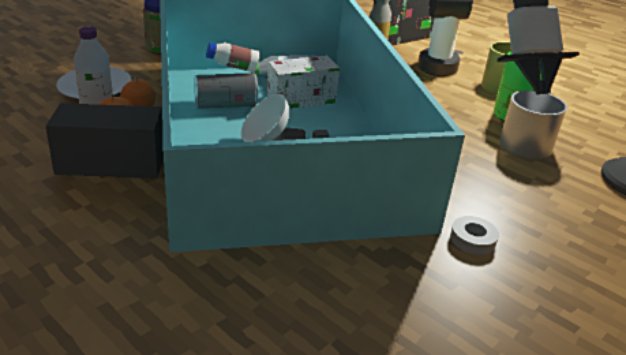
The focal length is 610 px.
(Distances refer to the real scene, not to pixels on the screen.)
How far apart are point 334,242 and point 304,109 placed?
390 mm

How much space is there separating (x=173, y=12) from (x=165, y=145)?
58.0cm

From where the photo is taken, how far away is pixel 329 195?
2.810ft

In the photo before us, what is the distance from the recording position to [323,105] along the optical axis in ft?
4.061

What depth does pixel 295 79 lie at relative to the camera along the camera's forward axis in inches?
46.63

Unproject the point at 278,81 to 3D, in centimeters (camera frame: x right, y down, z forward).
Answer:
(-6.6, -18.5, 117.3)

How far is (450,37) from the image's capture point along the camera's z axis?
136.1 cm

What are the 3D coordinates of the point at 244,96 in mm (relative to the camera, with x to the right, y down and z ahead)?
(-131, -157, 1171)

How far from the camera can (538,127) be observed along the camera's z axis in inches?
43.31

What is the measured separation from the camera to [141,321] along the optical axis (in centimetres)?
75.0

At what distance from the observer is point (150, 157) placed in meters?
0.969

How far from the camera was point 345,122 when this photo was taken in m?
1.190

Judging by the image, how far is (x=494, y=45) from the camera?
134.4 centimetres

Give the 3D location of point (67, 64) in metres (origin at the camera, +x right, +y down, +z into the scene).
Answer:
(-0.551, -0.252, 1.319)

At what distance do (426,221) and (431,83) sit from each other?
522 mm
